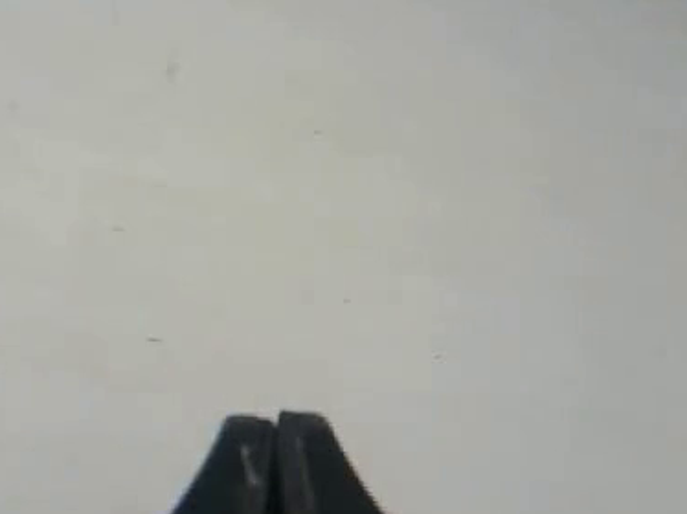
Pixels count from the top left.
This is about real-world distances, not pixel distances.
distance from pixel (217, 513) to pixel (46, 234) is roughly 12 in
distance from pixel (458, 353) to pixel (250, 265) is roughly 4 in
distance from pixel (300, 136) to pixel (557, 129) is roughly 6 in
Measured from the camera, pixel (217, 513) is 3 in away.
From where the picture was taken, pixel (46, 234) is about 15 in away.
